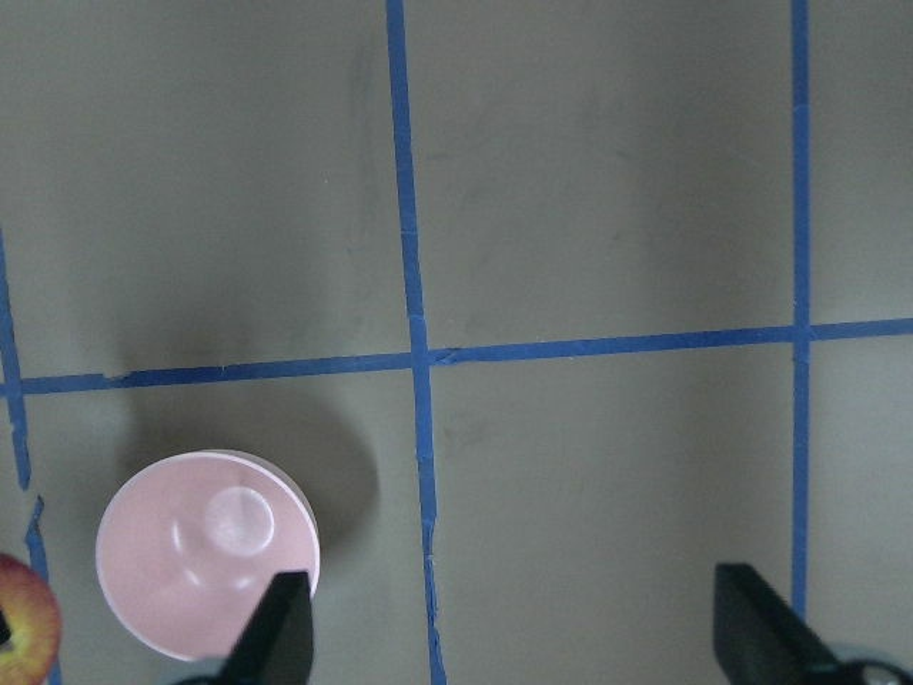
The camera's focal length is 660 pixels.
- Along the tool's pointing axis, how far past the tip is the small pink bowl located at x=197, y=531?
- 241 millimeters more.
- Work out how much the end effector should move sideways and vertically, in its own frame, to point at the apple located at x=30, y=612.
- The sideways and vertical offset from the gripper's axis to the apple located at x=30, y=612 is 222 millimeters left and 89 millimeters down.
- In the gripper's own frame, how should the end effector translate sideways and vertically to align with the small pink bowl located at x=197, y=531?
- It's 177 millimeters left and 84 millimeters down in the gripper's frame.
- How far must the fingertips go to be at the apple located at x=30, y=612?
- That's about 282 millimeters.
